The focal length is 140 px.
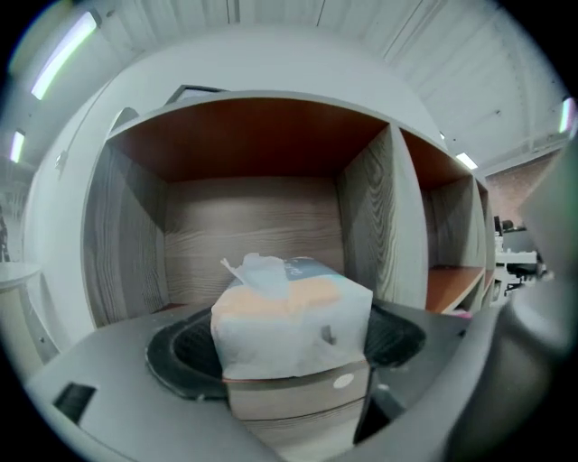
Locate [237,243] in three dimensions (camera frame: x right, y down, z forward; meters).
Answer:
(-0.077, 0.019, 0.194)

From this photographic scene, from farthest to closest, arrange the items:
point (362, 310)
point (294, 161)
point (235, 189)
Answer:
point (235, 189) → point (294, 161) → point (362, 310)

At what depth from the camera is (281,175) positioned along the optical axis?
0.21 metres

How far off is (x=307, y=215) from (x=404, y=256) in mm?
143

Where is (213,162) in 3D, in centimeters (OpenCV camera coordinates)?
(-10.1, -9.0, 15.6)

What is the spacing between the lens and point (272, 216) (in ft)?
0.67

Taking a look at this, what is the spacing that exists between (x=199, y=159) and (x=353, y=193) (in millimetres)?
211

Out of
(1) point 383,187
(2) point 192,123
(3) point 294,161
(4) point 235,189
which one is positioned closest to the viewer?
(2) point 192,123

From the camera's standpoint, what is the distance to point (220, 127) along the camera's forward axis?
103mm

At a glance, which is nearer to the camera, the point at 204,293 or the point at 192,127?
the point at 192,127

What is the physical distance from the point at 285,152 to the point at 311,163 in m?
0.04

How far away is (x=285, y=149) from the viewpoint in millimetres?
148

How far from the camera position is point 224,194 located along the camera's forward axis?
0.643 feet

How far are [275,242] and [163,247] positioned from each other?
7.22 inches

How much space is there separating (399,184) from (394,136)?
0.160ft

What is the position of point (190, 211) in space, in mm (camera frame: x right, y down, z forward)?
(-156, -30, 185)

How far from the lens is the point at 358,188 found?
0.16 metres

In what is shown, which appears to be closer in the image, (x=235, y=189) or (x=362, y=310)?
(x=362, y=310)

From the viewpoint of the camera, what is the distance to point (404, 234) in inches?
4.11

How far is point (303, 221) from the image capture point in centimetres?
21.1

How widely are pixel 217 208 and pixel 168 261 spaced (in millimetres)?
119

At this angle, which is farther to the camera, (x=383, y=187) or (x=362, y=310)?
(x=383, y=187)

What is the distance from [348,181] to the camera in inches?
7.35
